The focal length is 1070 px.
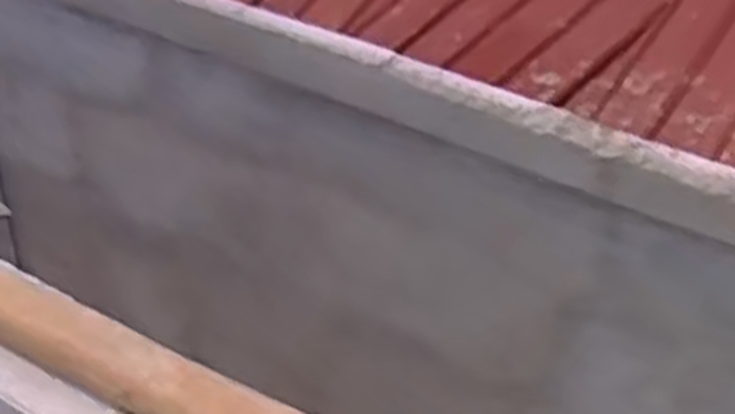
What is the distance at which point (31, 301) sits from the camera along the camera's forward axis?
55.3 cm

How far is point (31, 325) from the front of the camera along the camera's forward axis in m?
0.546

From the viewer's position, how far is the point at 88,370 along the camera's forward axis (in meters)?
0.530

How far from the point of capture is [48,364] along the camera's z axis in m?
0.541

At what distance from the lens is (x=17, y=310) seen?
550 mm

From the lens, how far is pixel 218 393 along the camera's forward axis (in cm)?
49.1

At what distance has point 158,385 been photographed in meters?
0.502
